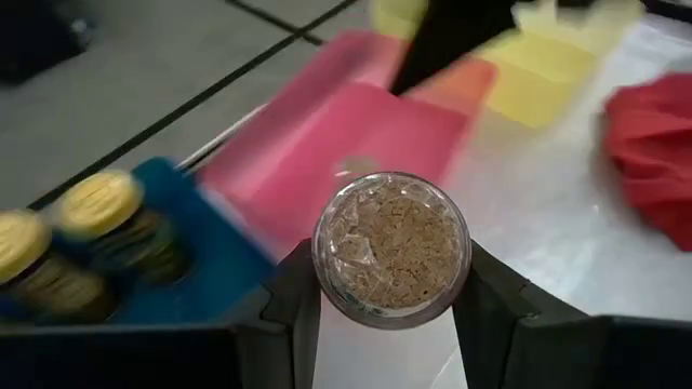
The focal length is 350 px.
Operator: which one is more distant the spot at pixel <127, 164> or the small pale jar @ <390, 249>
Options: the small pale jar @ <390, 249> | the spot at pixel <127, 164>
Robot: the spot at pixel <127, 164>
Operator: Which is nearer to the camera, would you say: the spot at pixel <220, 37> or the spot at pixel <567, 229>?
Options: the spot at pixel <220, 37> | the spot at pixel <567, 229>
Robot: the spot at pixel <567, 229>
Operator: So how far away from us is the spot at pixel <399, 93> in this picture?
Options: 121 mm | 225 mm
Robot: 225 mm
Operator: how far away is the spot at pixel <568, 285> from the camera in this shot
Options: 560 mm | 292 mm | 153 mm
Robot: 292 mm
Operator: How much greater is the camera distance to the spot at pixel <293, 43> than to the spot at pixel <426, 317>?
Options: 3941 mm | 2704 mm | 1273 mm | 1855 mm
Robot: 1855 mm
Operator: what's the real distance the small pale jar @ <390, 249> to the spot at pixel <399, 93>
Options: 164 mm | 95 mm
Robot: 164 mm
